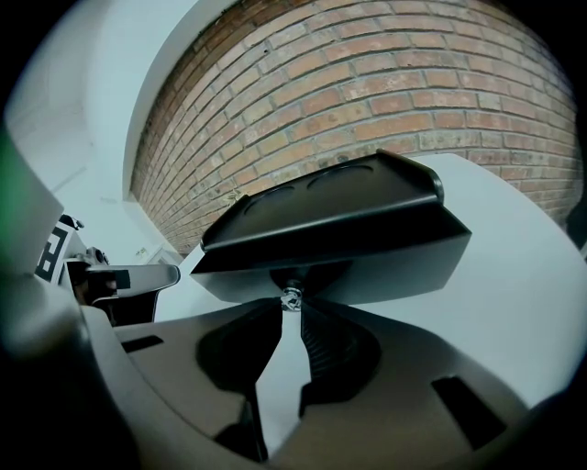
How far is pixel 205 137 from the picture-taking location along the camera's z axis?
0.434m

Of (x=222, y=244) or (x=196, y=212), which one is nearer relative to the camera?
(x=222, y=244)

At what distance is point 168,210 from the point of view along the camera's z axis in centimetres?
88.2

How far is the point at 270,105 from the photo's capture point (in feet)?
1.055

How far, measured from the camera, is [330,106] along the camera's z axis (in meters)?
0.288

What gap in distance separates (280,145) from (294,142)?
0.050m

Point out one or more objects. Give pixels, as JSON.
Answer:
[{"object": "small silver knob", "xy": [292, 296]}]

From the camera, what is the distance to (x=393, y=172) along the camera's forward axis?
0.364 feet

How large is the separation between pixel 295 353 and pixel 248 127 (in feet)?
1.861

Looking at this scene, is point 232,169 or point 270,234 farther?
point 232,169

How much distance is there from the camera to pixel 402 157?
10.4 centimetres

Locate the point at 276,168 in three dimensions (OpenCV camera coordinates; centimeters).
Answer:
(-6.5, -22.1, 45.3)

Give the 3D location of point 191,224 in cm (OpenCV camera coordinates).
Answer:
(-76.1, -5.6, 87.3)

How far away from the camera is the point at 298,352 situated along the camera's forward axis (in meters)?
0.121

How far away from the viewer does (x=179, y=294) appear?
0.229m

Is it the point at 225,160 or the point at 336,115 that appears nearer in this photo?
the point at 336,115

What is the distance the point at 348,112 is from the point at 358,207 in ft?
1.208

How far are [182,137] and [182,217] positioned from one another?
0.606 meters
